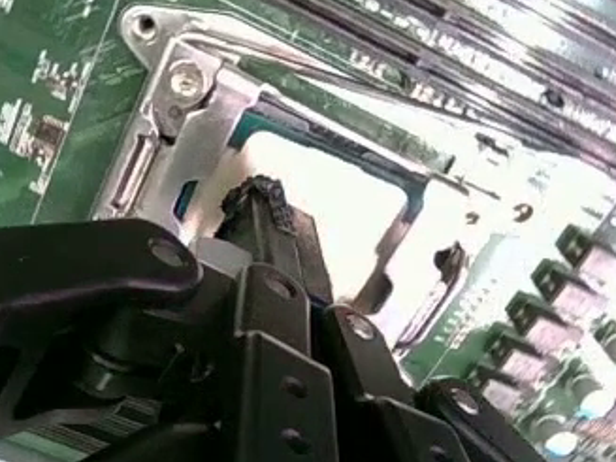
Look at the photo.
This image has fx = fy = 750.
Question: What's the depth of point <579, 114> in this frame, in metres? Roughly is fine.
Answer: 0.17 m

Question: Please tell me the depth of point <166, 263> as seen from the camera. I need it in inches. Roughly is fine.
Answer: 4 in

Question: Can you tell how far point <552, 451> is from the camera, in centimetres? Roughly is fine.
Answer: 20 cm

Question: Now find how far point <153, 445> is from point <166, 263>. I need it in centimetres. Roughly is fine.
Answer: 4 cm

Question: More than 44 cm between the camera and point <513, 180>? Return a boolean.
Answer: False

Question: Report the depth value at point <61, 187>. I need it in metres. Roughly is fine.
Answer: 0.17 m

